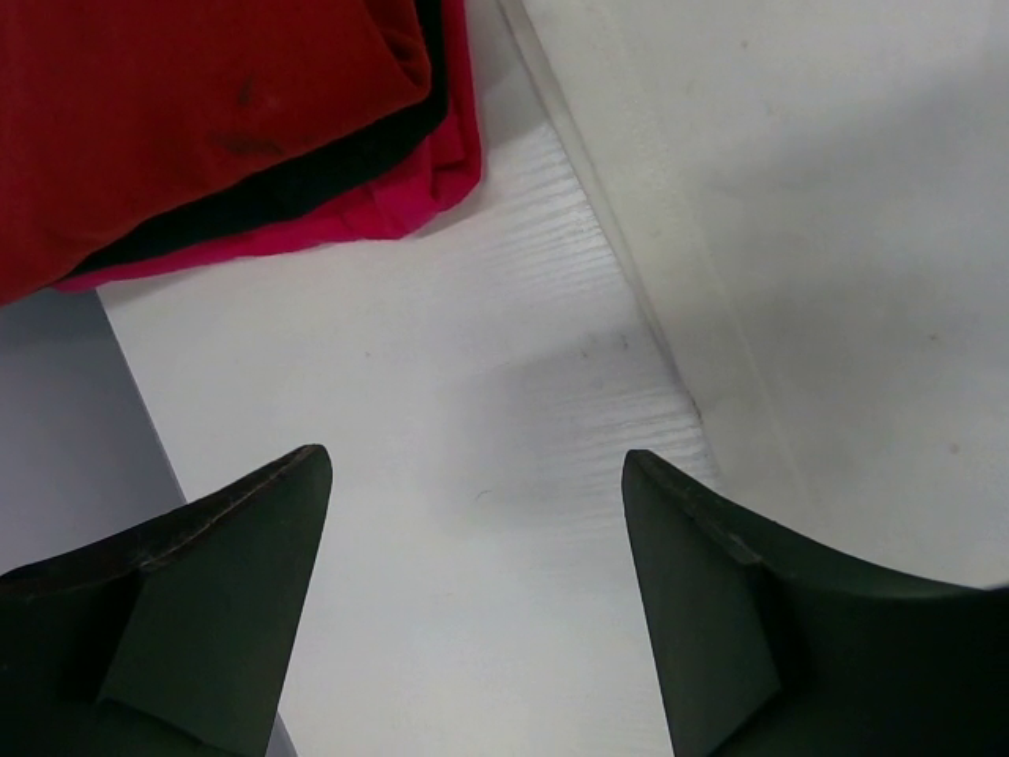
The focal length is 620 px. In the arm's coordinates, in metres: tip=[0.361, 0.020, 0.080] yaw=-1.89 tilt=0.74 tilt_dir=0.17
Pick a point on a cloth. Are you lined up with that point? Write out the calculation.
Cloth: pixel (387, 208)
Going straight down, the gripper lands at: (557, 396)
Error right in the image ~ -0.046 m
Error up in the image ~ 0.060 m
Image right, in the arm's axes = (cos(yaw), sin(yaw)) = (cos(-1.89), sin(-1.89)) = (-0.314, -0.949)
Image up, in the arm's axes = (-sin(yaw), cos(yaw)) = (0.949, -0.314)
Move = error right * image right + error up * image up = -0.046 * (-0.314, -0.949) + 0.060 * (0.949, -0.314) = (0.071, 0.025) m
New position = tip + move = (0.361, 0.020) + (0.071, 0.025) = (0.432, 0.045) m
Length of the move = sqrt(0.071**2 + 0.025**2) = 0.075 m
Lined up (within 0.02 m)? 0.075 >= 0.02, so no
